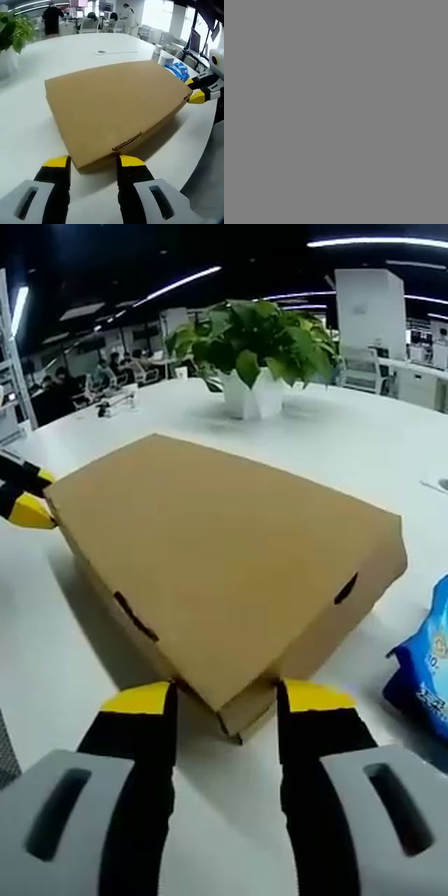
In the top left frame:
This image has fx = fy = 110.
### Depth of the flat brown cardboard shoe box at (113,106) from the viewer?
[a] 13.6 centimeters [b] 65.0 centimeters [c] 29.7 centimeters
a

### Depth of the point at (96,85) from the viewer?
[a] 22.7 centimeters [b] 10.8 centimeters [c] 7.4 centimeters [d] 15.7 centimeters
d

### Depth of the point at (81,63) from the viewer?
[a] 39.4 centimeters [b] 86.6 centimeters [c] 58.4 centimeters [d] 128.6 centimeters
a

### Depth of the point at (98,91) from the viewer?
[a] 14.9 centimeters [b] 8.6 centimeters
a

